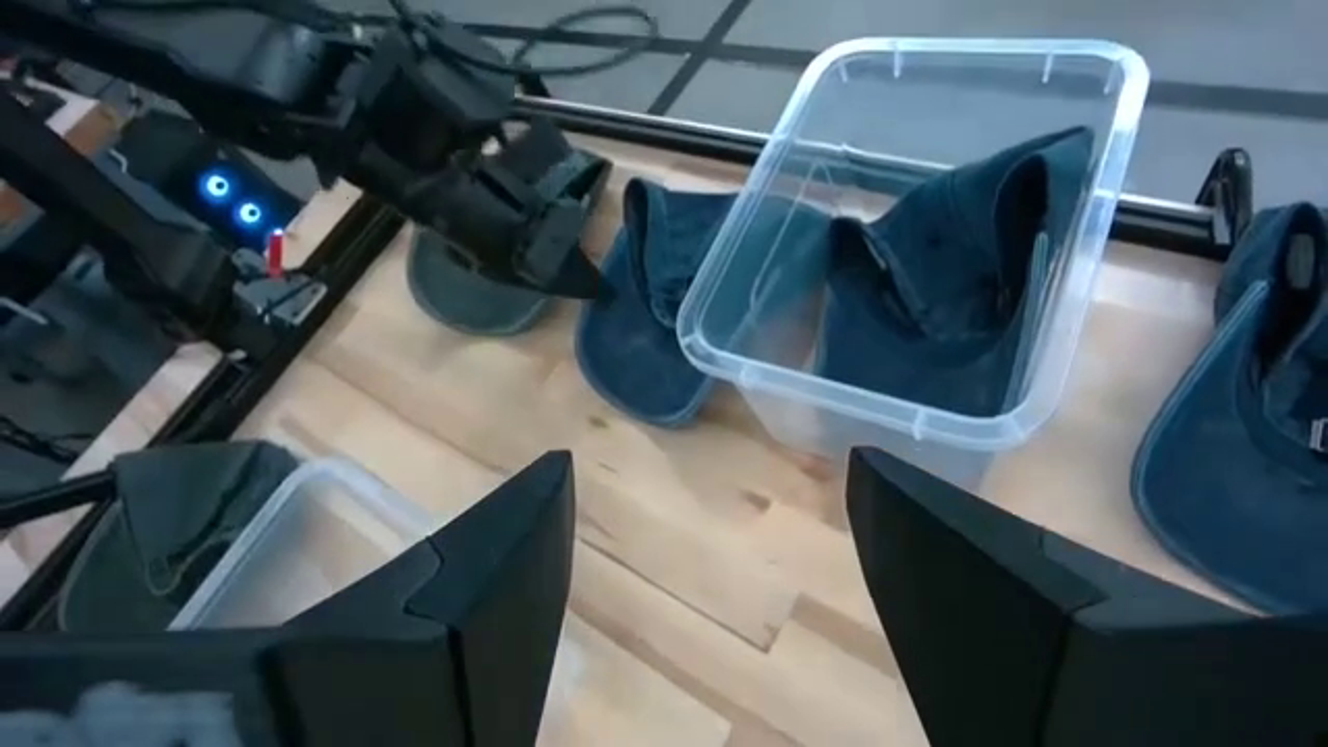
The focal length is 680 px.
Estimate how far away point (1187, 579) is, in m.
0.362
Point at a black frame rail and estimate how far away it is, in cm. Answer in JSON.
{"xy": [1173, 227], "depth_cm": 44.5}
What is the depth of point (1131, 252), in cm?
45.9
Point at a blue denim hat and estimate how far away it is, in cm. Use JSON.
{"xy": [1229, 480], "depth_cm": 36.1}
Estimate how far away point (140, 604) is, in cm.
56.4
